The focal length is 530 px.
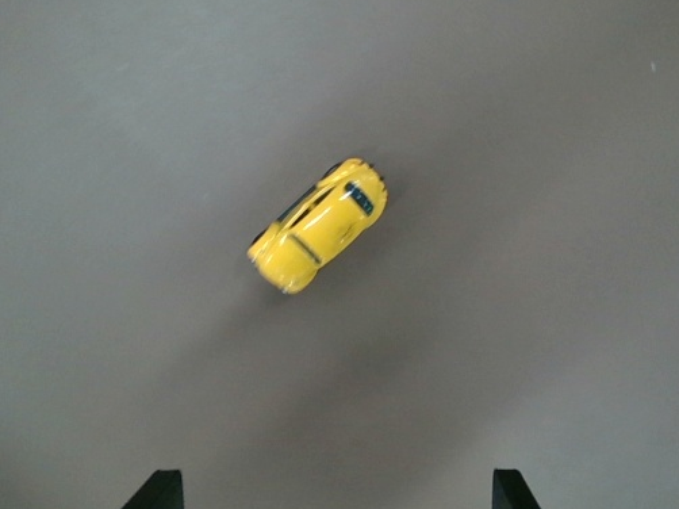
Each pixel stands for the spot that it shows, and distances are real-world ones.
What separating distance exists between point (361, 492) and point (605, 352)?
0.827ft

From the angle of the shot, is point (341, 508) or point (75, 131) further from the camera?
point (341, 508)

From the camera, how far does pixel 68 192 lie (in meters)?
0.36

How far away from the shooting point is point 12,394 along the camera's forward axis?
1.272ft

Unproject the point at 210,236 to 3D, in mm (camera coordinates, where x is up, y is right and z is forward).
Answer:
(13, -91, 379)

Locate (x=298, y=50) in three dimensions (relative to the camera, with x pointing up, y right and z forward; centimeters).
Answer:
(13.5, -2.7, 35.6)

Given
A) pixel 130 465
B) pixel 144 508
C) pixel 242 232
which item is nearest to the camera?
pixel 144 508

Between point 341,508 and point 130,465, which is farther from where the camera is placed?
point 341,508

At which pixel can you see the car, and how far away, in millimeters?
(319,225), 348 millimeters

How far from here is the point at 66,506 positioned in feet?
1.37

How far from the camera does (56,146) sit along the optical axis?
13.80 inches

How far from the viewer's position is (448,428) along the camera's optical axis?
17.72 inches

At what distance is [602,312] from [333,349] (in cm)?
23.8

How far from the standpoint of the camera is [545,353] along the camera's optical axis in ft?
1.46

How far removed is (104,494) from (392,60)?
1.308ft

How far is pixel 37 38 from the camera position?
334 mm

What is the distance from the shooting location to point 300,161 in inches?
14.75
